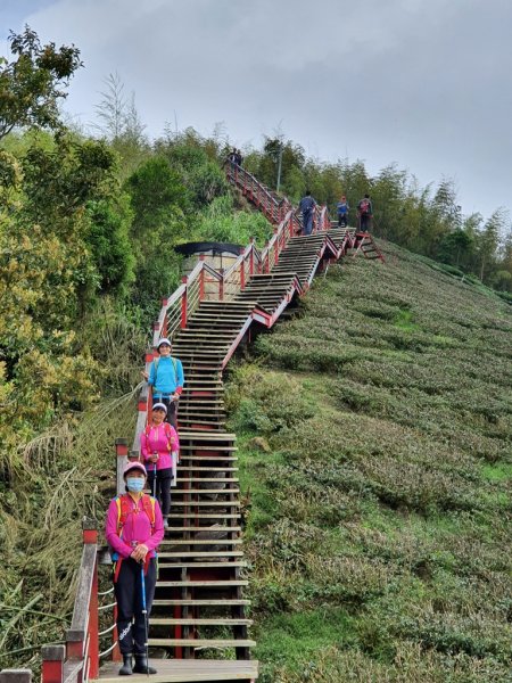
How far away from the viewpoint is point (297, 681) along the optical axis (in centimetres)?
630

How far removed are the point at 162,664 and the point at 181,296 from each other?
8976mm

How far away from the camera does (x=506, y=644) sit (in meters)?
6.80

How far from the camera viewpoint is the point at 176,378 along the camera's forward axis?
356 inches

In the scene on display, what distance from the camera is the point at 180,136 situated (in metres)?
42.3

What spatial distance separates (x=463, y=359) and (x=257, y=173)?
3253 centimetres

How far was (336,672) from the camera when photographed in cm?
635

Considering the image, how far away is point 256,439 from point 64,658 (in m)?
7.71

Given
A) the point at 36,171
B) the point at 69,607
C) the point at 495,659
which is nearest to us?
the point at 495,659

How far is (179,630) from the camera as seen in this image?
6.98 metres

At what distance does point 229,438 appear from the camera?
1005 cm

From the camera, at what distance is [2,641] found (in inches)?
274

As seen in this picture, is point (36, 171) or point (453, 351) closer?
point (36, 171)

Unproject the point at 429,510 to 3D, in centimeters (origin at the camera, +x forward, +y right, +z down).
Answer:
(1012, 250, 243)

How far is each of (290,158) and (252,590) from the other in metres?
45.1

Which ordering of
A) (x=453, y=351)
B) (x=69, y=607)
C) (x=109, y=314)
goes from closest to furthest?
(x=69, y=607), (x=109, y=314), (x=453, y=351)

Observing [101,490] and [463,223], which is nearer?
[101,490]

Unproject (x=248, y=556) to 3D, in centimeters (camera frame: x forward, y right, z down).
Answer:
(857, -9, 261)

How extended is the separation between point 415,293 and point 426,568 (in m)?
19.4

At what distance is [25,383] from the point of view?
6.92 m

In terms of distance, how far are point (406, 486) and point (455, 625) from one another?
343cm

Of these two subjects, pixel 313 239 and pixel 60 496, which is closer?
pixel 60 496

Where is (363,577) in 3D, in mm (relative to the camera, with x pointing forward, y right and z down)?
(7961, 1217, 2672)
